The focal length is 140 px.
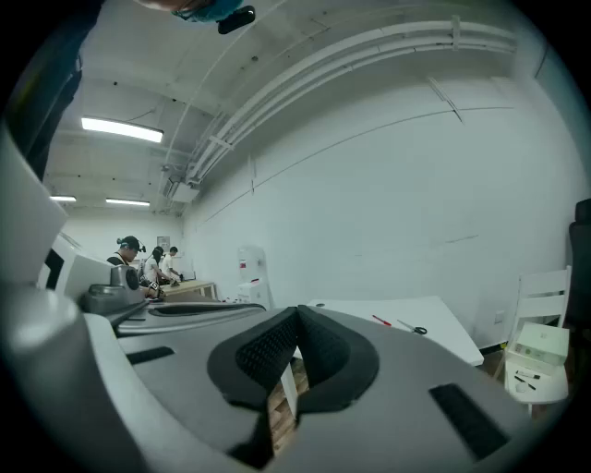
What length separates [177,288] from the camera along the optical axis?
2083mm

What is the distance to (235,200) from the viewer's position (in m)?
2.168

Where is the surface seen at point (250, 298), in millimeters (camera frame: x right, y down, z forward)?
(-527, 713, 1488)

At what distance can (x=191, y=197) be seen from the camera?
2886mm

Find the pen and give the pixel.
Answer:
(380, 320)

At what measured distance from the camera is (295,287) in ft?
4.857

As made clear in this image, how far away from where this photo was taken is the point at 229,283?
226.4cm

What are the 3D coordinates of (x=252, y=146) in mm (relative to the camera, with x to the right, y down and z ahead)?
(-707, -1459, 1963)

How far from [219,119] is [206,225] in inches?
85.71

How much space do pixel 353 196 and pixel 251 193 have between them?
4.619 feet

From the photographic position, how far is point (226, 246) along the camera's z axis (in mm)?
2311

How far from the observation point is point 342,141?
3.894 ft

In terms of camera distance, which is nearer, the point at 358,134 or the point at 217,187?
the point at 358,134

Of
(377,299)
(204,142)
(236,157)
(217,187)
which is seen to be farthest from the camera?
(217,187)

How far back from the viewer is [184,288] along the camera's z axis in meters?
2.132

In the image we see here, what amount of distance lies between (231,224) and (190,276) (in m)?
2.546

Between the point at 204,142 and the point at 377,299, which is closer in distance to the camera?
the point at 377,299

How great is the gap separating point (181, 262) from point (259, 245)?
4.403 m
